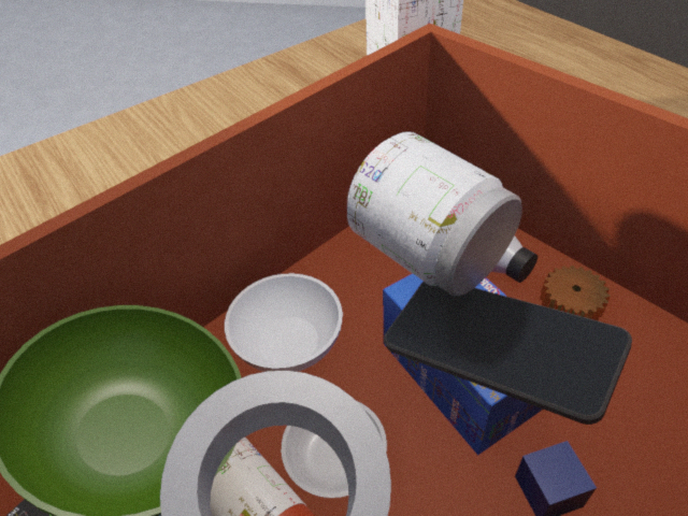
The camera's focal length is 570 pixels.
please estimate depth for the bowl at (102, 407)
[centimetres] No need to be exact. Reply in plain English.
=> Estimated at 37 centimeters.
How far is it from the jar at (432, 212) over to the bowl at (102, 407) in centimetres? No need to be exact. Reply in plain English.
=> The distance is about 25 centimeters.
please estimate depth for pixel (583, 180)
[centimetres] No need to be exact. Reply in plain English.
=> 49 centimeters, roughly.
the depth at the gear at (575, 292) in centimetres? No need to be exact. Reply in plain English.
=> Its depth is about 49 centimeters.
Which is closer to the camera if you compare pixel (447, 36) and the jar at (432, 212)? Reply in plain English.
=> The closer one is the jar at (432, 212).
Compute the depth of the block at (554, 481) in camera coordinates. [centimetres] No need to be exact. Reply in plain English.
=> The depth is 37 centimeters.
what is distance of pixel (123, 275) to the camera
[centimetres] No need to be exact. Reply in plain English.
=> Somewhere near 42 centimeters.
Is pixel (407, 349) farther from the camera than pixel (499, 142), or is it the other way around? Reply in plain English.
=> Looks like pixel (499, 142).
